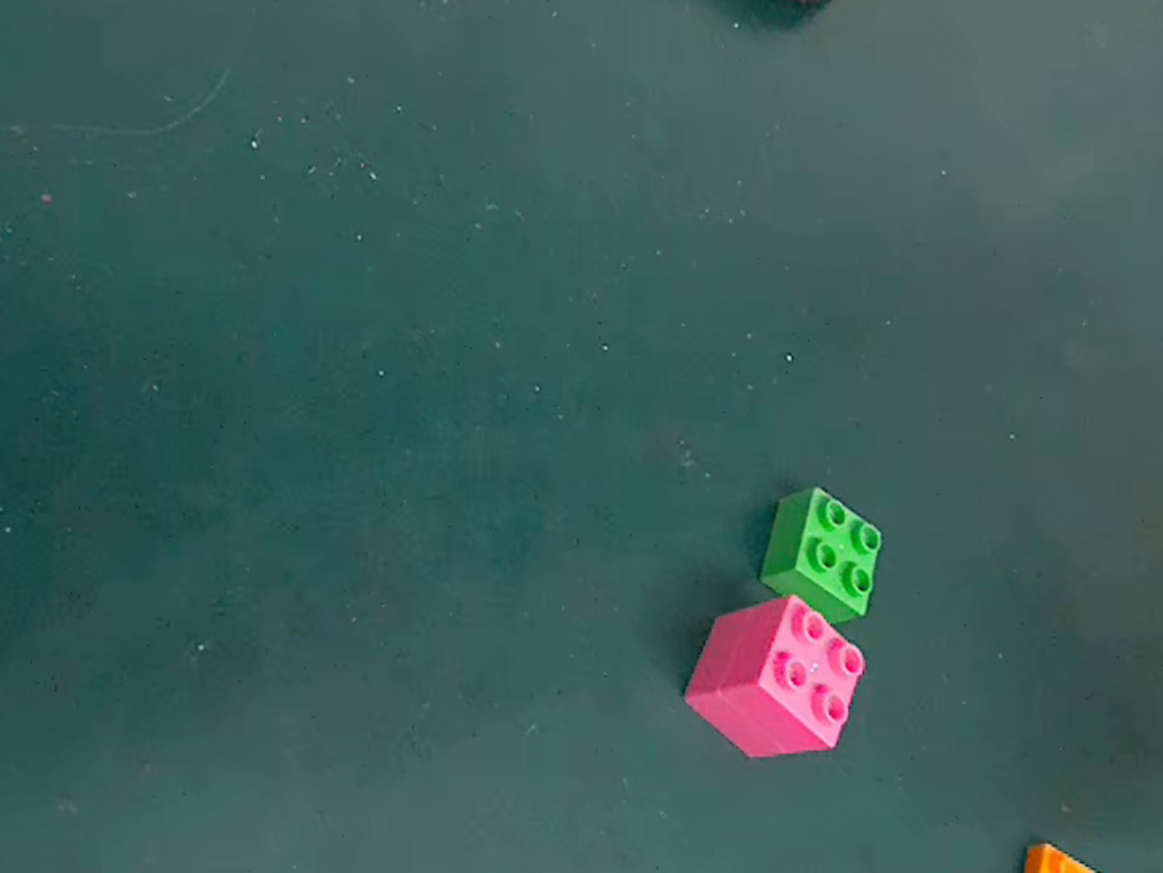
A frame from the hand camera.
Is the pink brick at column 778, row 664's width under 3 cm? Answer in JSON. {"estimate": false}
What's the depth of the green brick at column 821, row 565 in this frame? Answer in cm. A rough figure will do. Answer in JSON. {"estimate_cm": 36}
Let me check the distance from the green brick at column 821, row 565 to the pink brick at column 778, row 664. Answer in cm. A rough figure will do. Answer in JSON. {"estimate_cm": 5}
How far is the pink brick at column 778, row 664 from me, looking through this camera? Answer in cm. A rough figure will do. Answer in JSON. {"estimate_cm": 31}
